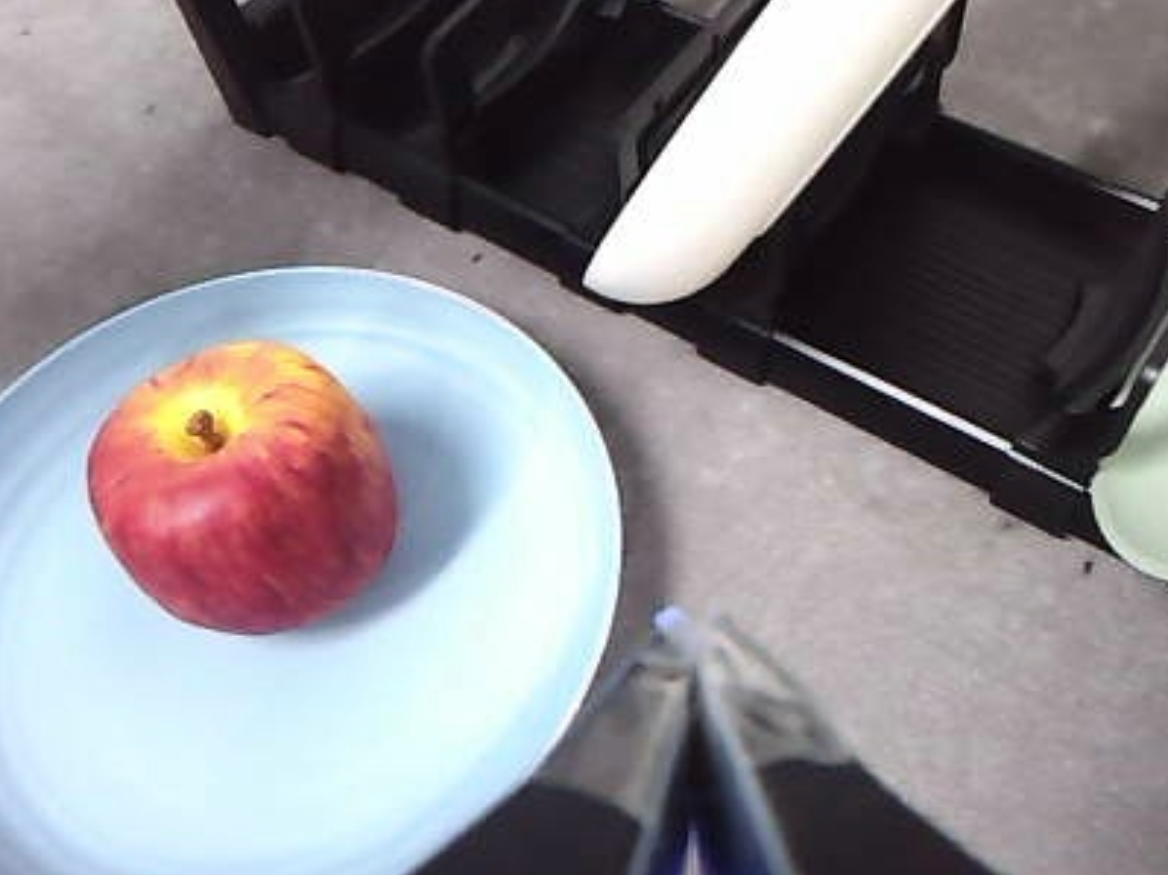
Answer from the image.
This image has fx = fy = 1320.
**Question:** If a marble started at the apple and rolled straight toward the right edge of the photo, would it cross the photo's centre line?
**Answer:** yes

**Question:** Suppose a half-photo thumbnail must include the apple. Which half, left or right, should it show?
**Answer:** left

